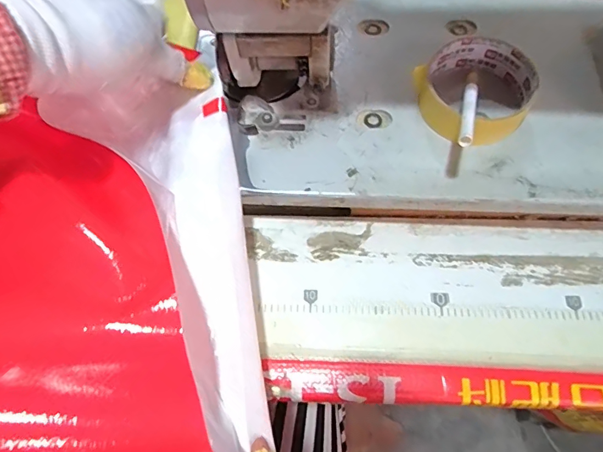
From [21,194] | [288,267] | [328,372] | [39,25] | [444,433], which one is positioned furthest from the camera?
[444,433]

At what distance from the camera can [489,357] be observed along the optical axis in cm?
31.9

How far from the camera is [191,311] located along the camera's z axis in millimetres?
306

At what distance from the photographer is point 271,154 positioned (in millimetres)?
340

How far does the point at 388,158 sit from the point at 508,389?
0.187 meters

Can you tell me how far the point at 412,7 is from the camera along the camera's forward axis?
0.399 metres

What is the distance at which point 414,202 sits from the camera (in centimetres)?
32.2

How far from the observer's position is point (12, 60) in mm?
215

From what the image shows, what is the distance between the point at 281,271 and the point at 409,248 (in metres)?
0.107

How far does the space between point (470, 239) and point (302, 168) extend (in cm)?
15.2

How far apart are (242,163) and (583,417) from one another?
2.287 feet

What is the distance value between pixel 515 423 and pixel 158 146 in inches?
37.59

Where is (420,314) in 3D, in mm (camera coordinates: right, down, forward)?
(92, 68, 335)

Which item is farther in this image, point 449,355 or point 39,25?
point 449,355

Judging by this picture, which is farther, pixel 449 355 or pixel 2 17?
pixel 449 355

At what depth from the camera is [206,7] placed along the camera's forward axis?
25.8 cm

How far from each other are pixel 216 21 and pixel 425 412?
930mm

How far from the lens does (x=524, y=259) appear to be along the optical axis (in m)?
0.351

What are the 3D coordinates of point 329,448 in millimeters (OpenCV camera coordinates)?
(29, 234, 459)

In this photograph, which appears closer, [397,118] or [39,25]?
[39,25]

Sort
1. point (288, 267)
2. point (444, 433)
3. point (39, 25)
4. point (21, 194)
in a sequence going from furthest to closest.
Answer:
1. point (444, 433)
2. point (288, 267)
3. point (21, 194)
4. point (39, 25)

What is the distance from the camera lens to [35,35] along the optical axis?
233 mm

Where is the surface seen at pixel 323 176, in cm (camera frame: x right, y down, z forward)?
(1.7, -3.7, 32.7)
